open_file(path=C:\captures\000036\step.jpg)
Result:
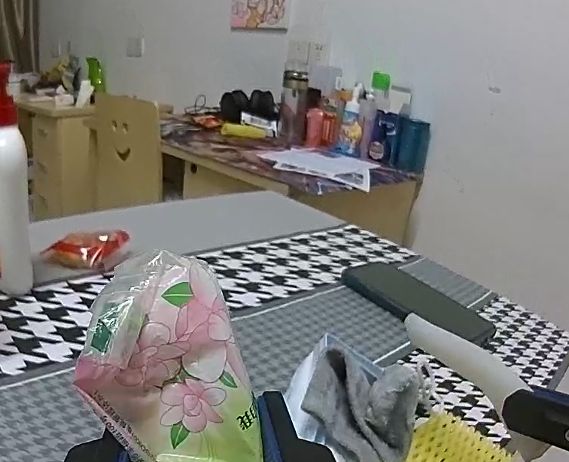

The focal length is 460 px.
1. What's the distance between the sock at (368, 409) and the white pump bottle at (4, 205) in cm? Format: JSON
{"answer_cm": 31.1}
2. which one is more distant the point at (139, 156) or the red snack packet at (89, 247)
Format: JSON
{"answer": "point at (139, 156)"}
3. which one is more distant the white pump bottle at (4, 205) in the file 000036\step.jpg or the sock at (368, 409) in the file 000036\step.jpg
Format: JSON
{"answer": "white pump bottle"}
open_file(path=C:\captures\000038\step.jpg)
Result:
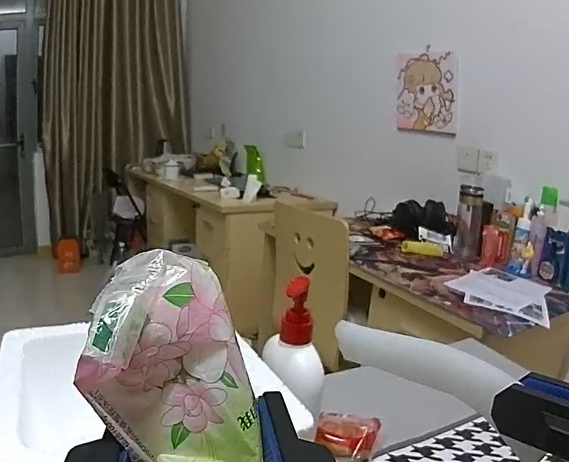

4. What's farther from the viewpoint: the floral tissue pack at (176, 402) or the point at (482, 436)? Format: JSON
{"answer": "point at (482, 436)"}
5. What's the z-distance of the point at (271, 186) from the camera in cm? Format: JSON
{"answer_cm": 260.5}
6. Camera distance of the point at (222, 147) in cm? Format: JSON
{"answer_cm": 302.9}
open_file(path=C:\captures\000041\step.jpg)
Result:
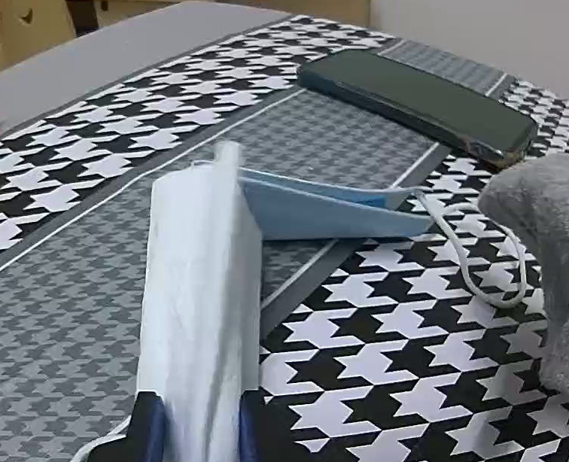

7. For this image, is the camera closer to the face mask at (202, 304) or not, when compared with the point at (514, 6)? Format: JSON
{"answer": true}
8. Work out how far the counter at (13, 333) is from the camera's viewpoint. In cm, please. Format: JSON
{"answer_cm": 15.6}
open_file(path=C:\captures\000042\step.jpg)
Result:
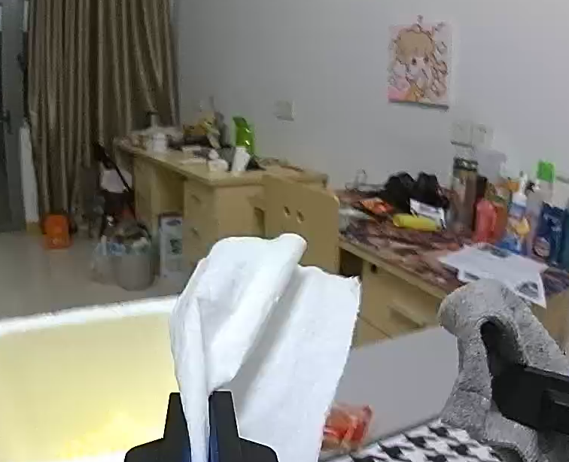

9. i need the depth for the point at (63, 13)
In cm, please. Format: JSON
{"answer_cm": 306.2}
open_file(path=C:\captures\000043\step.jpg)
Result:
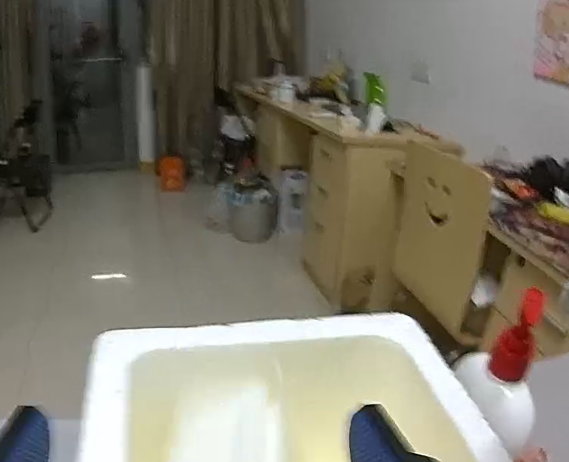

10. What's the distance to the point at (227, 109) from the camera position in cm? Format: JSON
{"answer_cm": 312.3}
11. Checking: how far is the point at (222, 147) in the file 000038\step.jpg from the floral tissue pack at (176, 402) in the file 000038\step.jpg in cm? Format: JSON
{"answer_cm": 301.7}
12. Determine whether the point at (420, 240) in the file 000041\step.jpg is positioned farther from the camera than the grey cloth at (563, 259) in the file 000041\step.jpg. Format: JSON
{"answer": true}
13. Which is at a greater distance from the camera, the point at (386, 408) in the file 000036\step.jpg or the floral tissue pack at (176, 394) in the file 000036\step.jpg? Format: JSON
{"answer": "point at (386, 408) in the file 000036\\step.jpg"}
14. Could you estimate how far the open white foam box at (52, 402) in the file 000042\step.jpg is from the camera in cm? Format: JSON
{"answer_cm": 30.3}
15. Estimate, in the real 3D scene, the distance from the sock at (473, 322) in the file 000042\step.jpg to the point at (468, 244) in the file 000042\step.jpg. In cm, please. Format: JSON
{"answer_cm": 116.3}
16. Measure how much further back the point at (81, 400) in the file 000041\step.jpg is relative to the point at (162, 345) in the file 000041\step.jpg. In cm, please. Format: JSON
{"answer_cm": 2.2}
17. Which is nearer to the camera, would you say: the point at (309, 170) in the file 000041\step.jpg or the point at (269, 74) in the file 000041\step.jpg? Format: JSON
{"answer": "point at (309, 170) in the file 000041\\step.jpg"}
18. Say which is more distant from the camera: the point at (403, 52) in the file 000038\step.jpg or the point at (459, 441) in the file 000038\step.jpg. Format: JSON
{"answer": "point at (403, 52) in the file 000038\\step.jpg"}
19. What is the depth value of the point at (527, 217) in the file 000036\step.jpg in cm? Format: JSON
{"answer_cm": 110.5}
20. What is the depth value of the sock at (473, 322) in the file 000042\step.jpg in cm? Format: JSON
{"answer_cm": 12.3}
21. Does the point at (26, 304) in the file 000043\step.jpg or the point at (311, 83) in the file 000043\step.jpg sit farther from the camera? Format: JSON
{"answer": "point at (311, 83) in the file 000043\\step.jpg"}
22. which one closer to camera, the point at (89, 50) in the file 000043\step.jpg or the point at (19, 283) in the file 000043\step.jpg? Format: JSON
{"answer": "point at (19, 283) in the file 000043\\step.jpg"}
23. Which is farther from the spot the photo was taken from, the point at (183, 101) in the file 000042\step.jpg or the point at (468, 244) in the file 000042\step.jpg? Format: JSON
{"answer": "point at (183, 101) in the file 000042\\step.jpg"}
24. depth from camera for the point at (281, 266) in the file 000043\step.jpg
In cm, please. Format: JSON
{"answer_cm": 232.9}
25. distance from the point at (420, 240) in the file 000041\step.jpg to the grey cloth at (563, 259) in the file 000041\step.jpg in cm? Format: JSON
{"answer_cm": 10.2}
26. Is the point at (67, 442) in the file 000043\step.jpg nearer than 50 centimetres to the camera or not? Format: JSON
{"answer": true}
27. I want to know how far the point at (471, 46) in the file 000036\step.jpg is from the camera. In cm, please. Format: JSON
{"answer_cm": 113.4}
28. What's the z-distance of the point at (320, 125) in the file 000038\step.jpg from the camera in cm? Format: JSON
{"answer_cm": 225.6}
